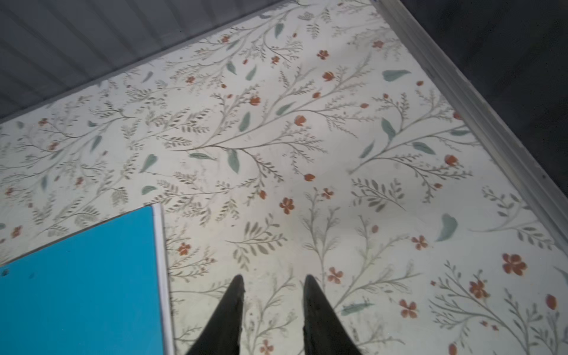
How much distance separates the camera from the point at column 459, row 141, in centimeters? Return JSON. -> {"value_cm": 20.9}
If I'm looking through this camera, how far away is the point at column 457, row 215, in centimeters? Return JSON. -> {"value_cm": 18.6}
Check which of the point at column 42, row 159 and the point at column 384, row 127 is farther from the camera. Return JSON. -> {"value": "point at column 42, row 159"}
